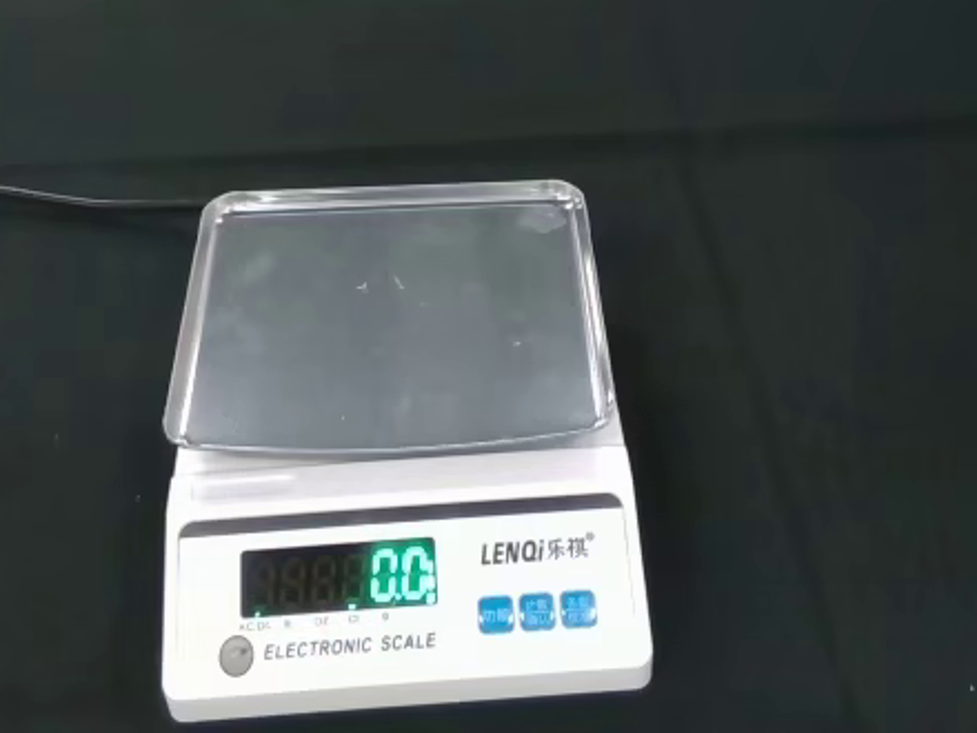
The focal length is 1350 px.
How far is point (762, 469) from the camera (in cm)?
62.2
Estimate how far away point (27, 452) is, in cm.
63.4
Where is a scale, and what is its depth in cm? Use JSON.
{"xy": [398, 454], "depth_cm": 55.3}
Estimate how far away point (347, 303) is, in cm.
60.7
